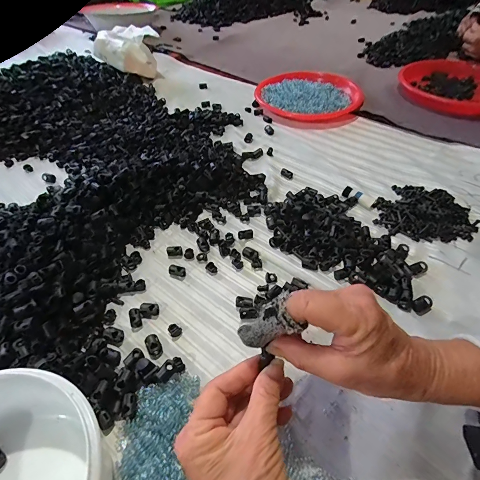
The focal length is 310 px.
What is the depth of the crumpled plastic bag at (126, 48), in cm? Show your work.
Endpoints: (96, 37), (158, 37)
Actual span ≈ 15.6 cm
Span in pixels = 158 - 96 = 62 px
Depth = focal length × actual span / span in pixels = 310 × 15.6 / 62 = 78.0 cm
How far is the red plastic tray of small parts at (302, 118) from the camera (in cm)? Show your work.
Endpoints: (253, 97), (364, 97)
Actual span ≈ 23.5 cm
Span in pixels = 364 - 253 = 111 px
Depth = focal length × actual span / span in pixels = 310 × 23.5 / 111 = 65.6 cm
